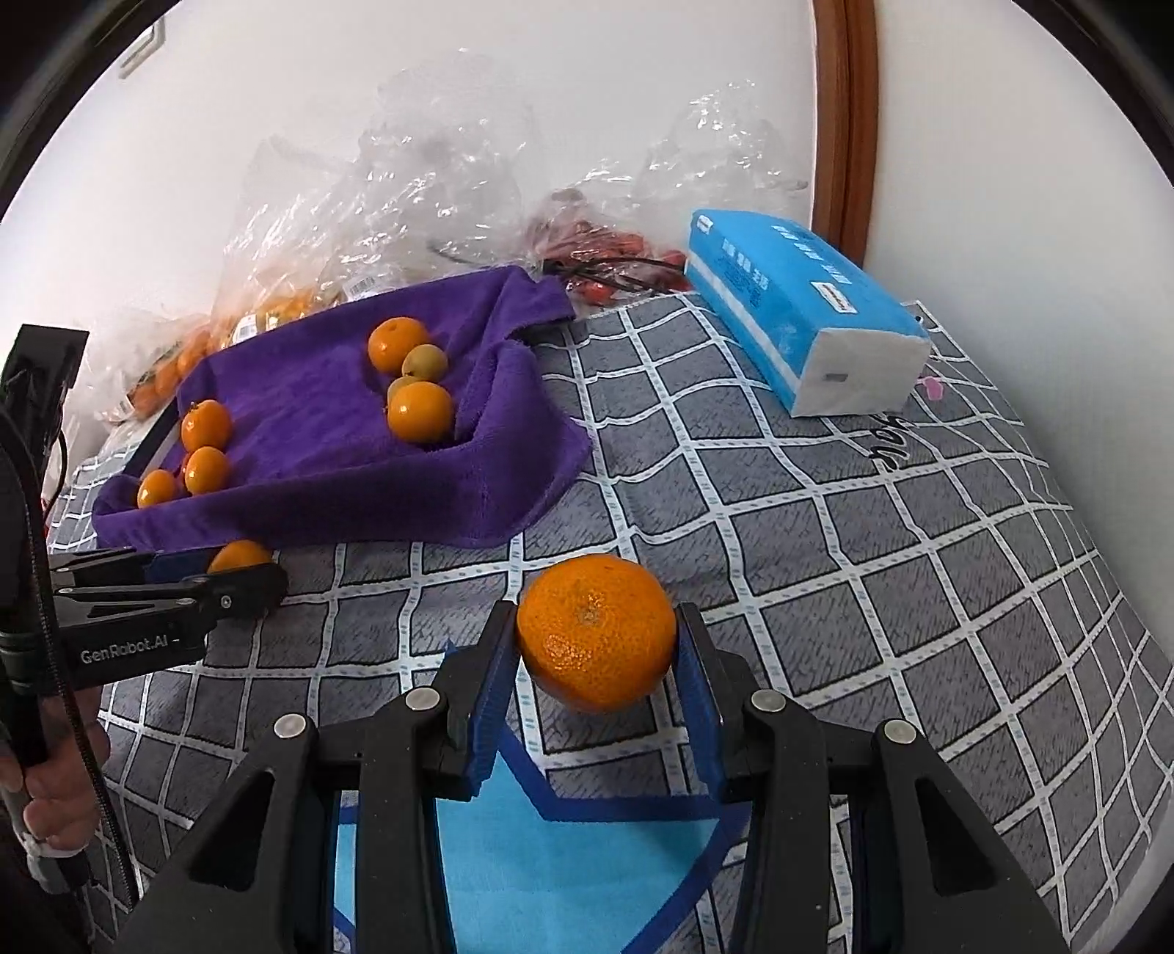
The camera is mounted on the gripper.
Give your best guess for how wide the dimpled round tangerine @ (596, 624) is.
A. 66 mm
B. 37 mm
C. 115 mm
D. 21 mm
B
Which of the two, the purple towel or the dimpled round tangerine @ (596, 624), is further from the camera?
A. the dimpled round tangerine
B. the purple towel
B
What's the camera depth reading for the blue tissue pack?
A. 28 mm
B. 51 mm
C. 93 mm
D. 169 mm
D
